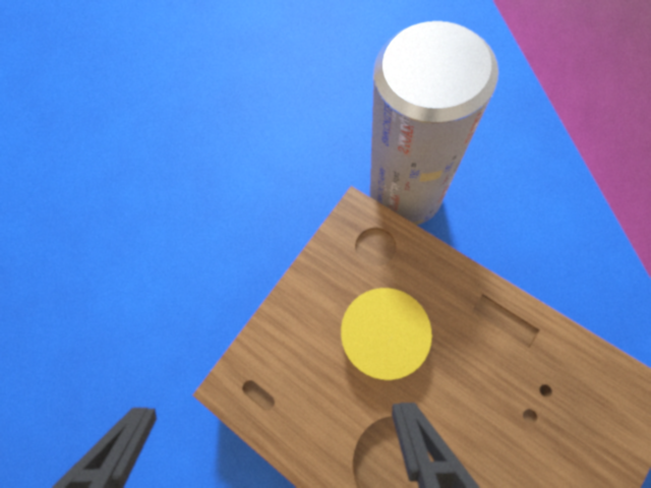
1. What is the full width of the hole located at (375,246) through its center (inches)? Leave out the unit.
1.0
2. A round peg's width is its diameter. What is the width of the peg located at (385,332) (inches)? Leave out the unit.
1.8
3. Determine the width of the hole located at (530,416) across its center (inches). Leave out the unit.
0.3
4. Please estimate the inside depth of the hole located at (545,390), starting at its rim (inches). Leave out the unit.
0.4
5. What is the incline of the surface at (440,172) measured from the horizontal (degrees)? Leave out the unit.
90
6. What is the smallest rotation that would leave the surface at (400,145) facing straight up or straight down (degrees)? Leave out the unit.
90
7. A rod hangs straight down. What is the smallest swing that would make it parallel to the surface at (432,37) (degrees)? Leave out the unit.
90
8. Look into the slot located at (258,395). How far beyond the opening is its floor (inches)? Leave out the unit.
0.2
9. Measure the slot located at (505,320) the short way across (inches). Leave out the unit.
0.5
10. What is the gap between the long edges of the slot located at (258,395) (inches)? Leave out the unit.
0.3
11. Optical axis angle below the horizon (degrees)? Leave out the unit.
72
